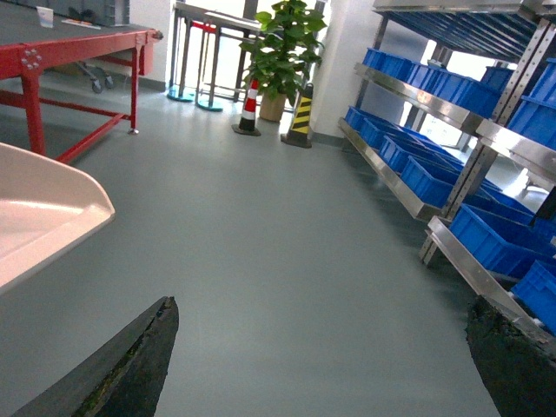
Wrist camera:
distance camera the spot at pixel <482, 96> Answer: 1.88 meters.
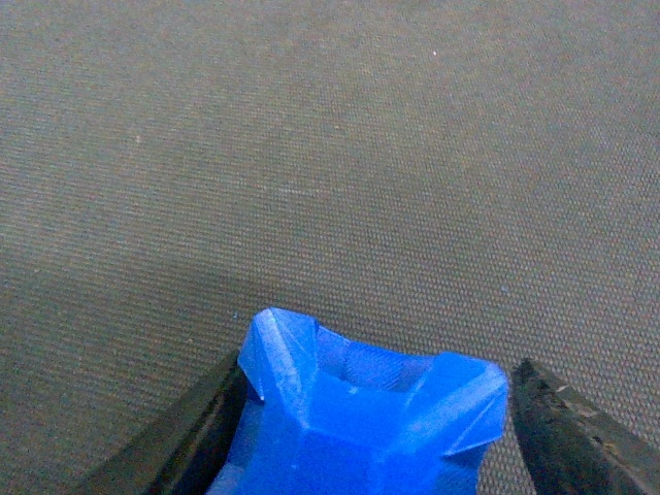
distance camera the spot at pixel <449, 435> Answer: 0.07 meters.
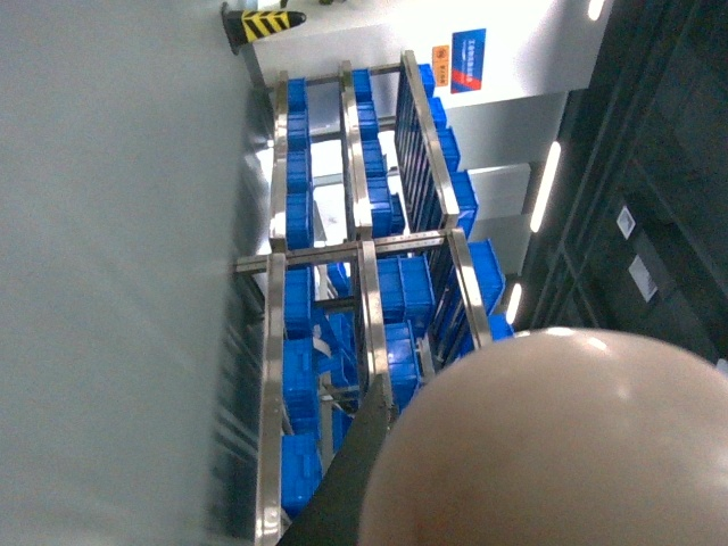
distance camera the spot at pixel <397, 478> Answer: 0.08 meters.
